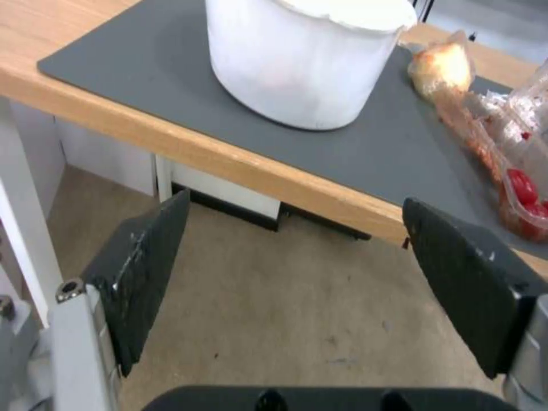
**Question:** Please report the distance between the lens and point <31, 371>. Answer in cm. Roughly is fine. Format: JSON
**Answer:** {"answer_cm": 7}

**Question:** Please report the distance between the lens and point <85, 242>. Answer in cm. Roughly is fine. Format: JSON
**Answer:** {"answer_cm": 100}

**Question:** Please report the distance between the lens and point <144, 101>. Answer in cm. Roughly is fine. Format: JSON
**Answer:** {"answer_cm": 26}

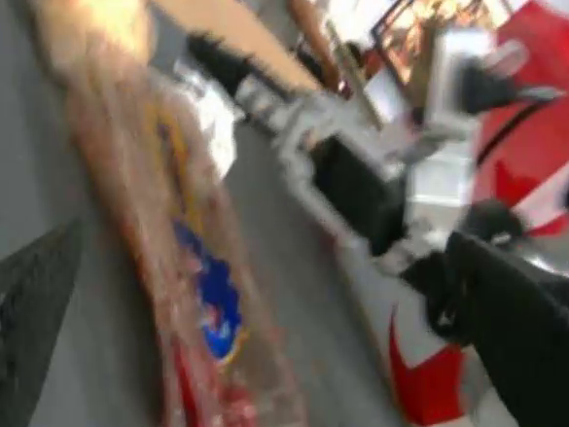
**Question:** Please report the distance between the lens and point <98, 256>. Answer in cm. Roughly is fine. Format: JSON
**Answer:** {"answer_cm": 25}

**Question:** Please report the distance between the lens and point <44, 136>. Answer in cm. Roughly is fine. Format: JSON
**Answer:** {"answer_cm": 26}

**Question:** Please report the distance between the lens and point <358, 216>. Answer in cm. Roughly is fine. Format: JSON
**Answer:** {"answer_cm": 24}

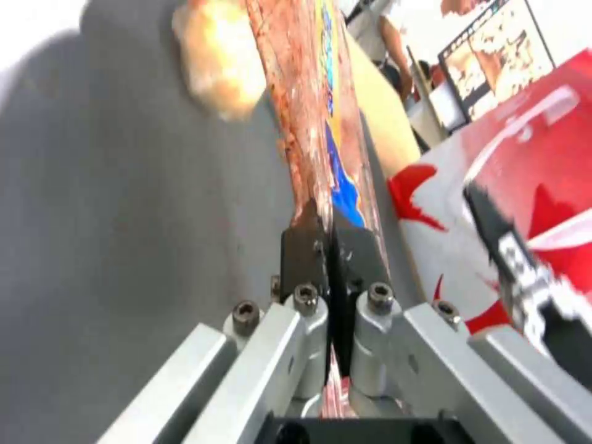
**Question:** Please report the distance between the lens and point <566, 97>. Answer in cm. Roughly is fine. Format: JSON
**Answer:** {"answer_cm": 35}

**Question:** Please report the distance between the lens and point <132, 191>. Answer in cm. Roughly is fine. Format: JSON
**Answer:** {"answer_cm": 18}

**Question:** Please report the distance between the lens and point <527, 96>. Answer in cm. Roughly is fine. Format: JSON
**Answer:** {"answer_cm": 38}

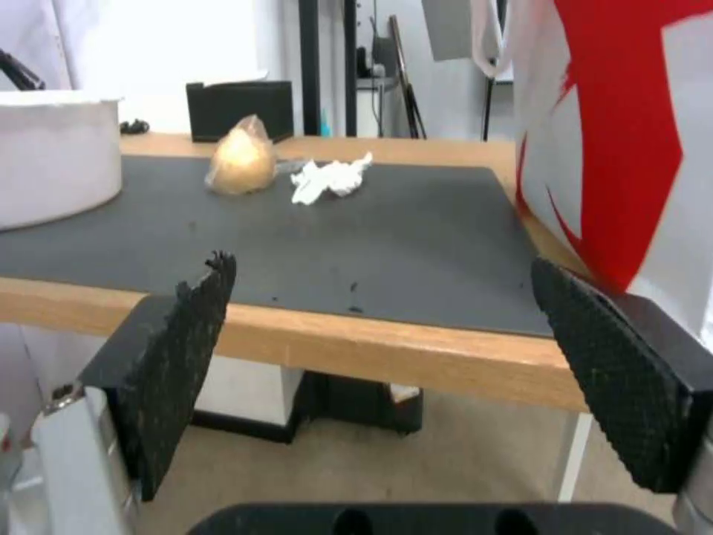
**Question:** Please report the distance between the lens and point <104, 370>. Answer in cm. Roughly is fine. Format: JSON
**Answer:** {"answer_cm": 8}

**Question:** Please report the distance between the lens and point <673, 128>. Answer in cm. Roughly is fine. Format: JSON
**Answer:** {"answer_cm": 18}

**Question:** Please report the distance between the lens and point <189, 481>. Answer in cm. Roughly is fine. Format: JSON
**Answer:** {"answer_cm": 102}

